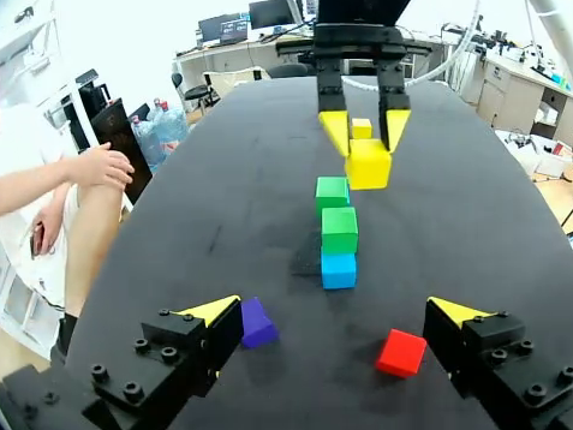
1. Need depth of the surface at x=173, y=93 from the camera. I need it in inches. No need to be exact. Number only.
79
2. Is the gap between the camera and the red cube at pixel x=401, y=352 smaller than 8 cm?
No
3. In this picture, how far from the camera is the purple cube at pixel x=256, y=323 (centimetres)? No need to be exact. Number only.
19
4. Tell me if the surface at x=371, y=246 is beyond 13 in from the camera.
No
